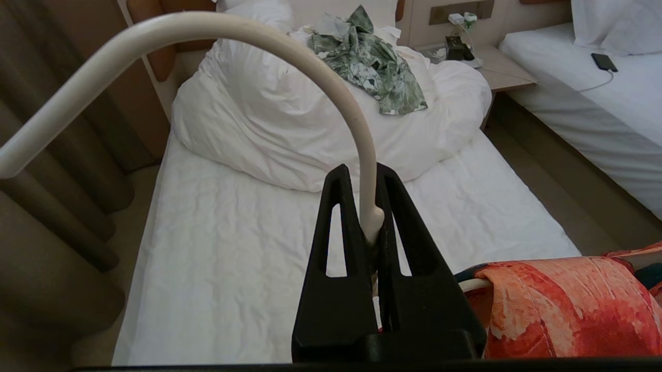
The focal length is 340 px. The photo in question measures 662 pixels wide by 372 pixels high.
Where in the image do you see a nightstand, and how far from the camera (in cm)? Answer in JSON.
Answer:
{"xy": [496, 72], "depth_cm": 171.2}

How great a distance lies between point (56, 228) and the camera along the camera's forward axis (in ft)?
4.280

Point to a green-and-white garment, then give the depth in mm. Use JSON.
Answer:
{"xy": [372, 62], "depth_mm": 951}

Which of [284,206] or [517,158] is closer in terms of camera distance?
[284,206]

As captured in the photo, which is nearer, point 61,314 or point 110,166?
point 61,314

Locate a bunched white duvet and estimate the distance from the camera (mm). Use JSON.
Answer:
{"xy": [269, 119], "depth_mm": 1009}

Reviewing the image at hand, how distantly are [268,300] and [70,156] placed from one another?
1272 millimetres

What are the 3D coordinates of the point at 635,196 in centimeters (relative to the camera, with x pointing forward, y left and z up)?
(130.8, -121.6, -2.1)

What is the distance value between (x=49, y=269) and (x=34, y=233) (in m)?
0.135

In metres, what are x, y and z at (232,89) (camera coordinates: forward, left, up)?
(1.056, 0.309, 0.320)

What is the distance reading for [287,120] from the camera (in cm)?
98.1

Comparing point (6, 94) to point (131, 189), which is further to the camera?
point (131, 189)

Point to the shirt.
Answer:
[558,309]

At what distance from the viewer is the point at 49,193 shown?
1299 millimetres

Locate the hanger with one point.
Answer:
(207, 26)

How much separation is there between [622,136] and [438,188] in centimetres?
87.2

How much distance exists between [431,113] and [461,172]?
223 mm

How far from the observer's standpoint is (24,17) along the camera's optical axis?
136.8cm

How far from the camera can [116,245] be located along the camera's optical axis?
1658 mm

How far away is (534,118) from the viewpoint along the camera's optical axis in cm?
187.8

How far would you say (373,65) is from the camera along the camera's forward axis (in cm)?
95.6

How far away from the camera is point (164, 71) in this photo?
4.492 ft
